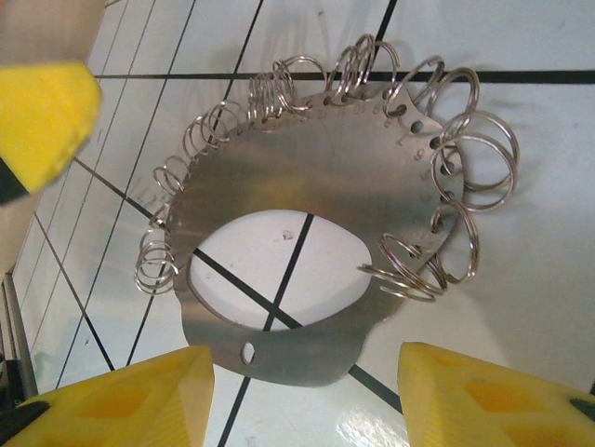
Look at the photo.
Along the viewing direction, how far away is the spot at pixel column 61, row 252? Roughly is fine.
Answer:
About 38 centimetres.
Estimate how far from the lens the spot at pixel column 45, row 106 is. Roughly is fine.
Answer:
Its depth is about 16 centimetres.
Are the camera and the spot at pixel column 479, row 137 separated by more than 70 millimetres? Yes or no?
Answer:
yes
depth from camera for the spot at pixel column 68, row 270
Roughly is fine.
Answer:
It's about 35 centimetres away.
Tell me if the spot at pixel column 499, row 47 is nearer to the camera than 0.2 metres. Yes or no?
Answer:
yes
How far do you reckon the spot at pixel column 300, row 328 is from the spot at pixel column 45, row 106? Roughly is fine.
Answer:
Estimated: 14 centimetres.
